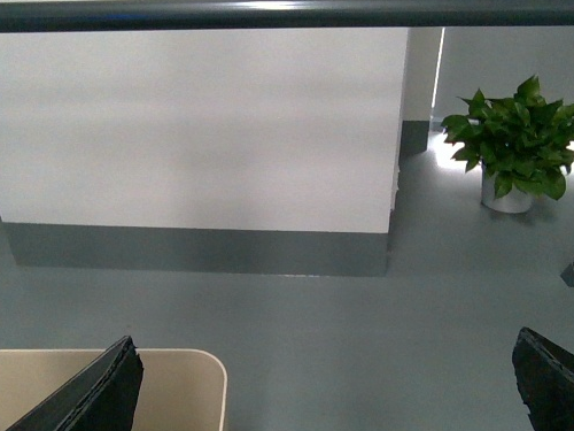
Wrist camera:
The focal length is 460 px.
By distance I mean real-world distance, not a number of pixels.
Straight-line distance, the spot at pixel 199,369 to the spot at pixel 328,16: 15.8 inches.
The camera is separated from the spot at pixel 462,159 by 52.3 inches.
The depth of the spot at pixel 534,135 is 48.5 inches.
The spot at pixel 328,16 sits 15.4 inches from the camera.
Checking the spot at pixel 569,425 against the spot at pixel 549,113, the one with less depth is the spot at pixel 569,425.
